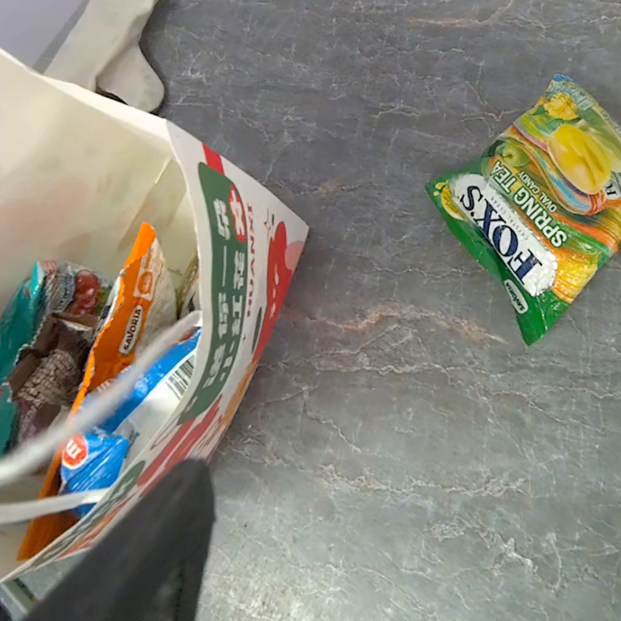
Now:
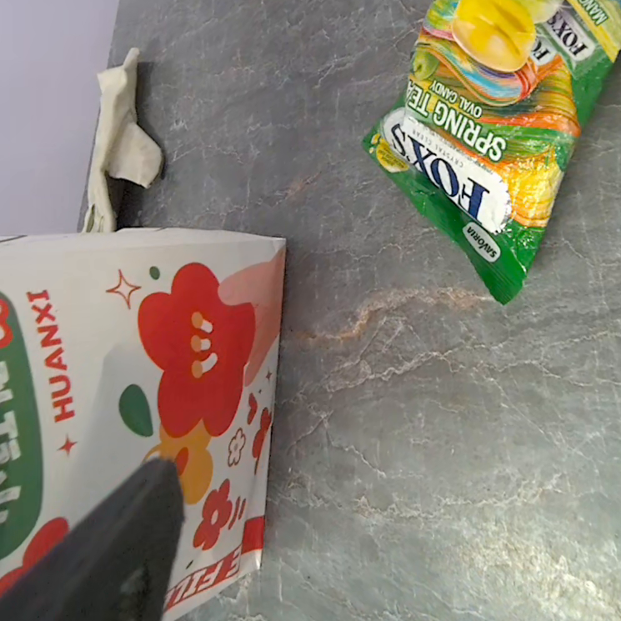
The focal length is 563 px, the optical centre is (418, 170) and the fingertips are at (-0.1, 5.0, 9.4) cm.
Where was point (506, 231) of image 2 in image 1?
[542, 296]
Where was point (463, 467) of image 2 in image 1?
[440, 458]
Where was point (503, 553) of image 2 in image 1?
[460, 530]
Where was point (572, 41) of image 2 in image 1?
out of view
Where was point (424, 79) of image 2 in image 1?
[513, 166]
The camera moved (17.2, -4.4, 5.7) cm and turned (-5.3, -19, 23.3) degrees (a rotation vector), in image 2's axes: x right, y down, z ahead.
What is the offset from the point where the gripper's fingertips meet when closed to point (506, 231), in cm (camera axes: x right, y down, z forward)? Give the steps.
Same point in image 1: (542, 296)
Lens distortion: small
With the camera's turn undone = (542, 296) rotated by (5.3, 19, -23.3) degrees = (791, 150)
Shift in x = 791 − 506 = 285 px
Pixels from centre = 791 − 418 = 373 px
Depth = (focal length × move right − pixels from centre × move ahead) / shift = (563 × 17.2 − 373 × 5.7) / 285 = (9683.6 − 2126.1) / 285 = 7557.5 / 285 = 26.5 cm
Right of the camera ≈ 4.1 cm
Down from the camera ≈ 2.7 cm
From the fingertips = (right, down, depth) − fingertips = (4.1, 2.7, 26.5) − (-0.1, 5.0, 9.4) = (4.2, -2.3, 17.1) cm
Between the fingers? no
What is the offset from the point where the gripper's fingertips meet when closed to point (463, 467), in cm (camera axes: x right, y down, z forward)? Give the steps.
Same point in image 1: (440, 458)
Lens distortion: small
With the camera's turn undone = (440, 458) rotated by (5.3, 19, -23.3) degrees = (740, 349)
Shift in x = 740 − 463 = 277 px
Pixels from centre = 740 − 418 = 322 px
Depth = (focal length × move right − pixels from centre × move ahead) / shift = (563 × 17.2 − 322 × 5.7) / 277 = (9683.6 − 1835.4) / 277 = 7848.2 / 277 = 28.3 cm
Right of the camera ≈ 2.2 cm
Down from the camera ≈ 14.0 cm
From the fingertips = (right, down, depth) − fingertips = (2.2, 14.0, 28.3) − (-0.1, 5.0, 9.4) = (2.3, 9.0, 18.9) cm
Between the fingers? no
